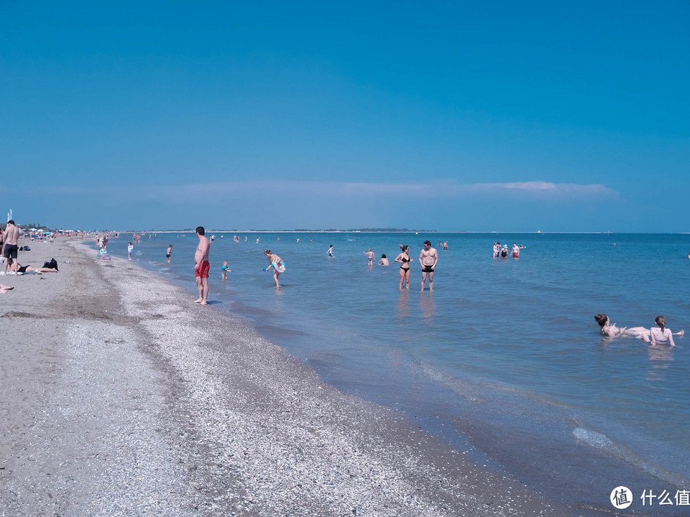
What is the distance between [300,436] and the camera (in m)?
4.62

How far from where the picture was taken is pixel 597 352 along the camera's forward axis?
29.4ft

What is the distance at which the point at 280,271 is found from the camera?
19.5 m

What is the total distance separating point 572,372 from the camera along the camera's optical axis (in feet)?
25.2

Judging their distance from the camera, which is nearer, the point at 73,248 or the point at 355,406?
the point at 355,406

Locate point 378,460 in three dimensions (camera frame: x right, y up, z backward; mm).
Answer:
(307, -1860, -4230)

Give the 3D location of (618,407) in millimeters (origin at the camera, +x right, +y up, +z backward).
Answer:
(3608, -1970, -6083)

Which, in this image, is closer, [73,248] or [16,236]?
[16,236]

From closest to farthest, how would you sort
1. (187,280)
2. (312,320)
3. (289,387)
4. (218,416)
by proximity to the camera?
(218,416)
(289,387)
(312,320)
(187,280)

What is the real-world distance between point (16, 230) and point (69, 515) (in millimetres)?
19372

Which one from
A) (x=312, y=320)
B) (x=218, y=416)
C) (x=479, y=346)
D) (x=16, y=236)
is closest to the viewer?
(x=218, y=416)

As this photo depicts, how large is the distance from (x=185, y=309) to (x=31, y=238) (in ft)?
224

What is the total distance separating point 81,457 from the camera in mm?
3873

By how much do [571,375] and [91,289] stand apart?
1440 centimetres

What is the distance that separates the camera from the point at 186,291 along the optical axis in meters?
17.5

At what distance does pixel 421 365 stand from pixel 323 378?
1890 mm

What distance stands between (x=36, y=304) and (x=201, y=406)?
325 inches

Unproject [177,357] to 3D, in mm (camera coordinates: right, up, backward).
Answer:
(-2716, -1603, -7452)

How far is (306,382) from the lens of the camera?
6612 millimetres

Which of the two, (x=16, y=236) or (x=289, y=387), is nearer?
(x=289, y=387)

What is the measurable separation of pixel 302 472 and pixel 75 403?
281cm

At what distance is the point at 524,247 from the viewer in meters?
76.6

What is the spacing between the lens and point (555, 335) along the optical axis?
1045 cm
